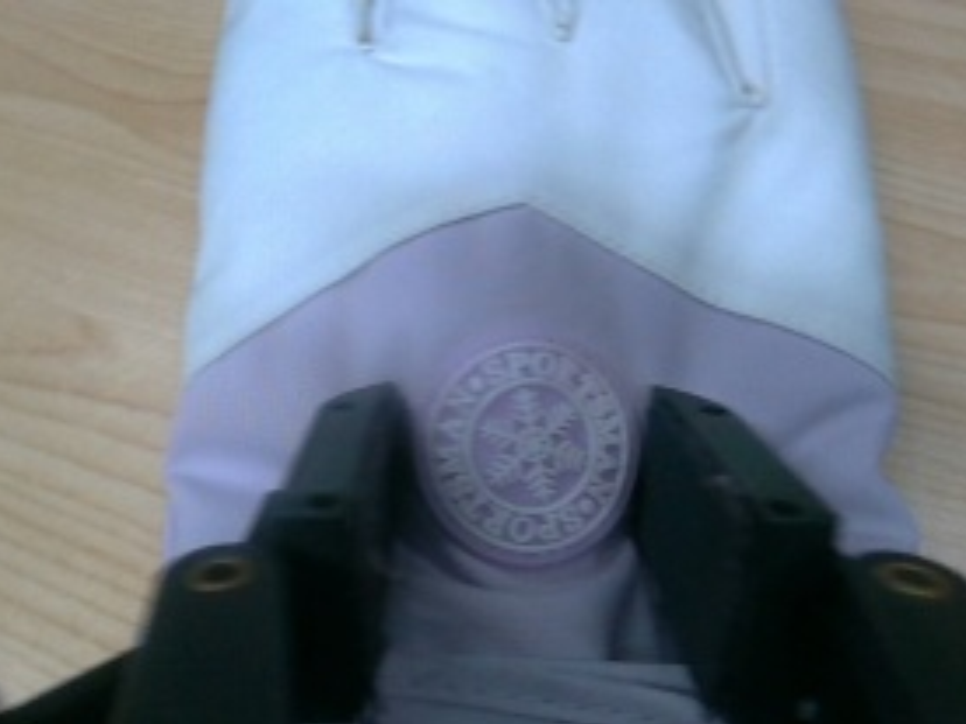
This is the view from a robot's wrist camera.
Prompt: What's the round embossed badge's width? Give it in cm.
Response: roughly 2.5 centimetres

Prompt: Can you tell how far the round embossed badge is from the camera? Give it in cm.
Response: Looks like 9.1 centimetres.

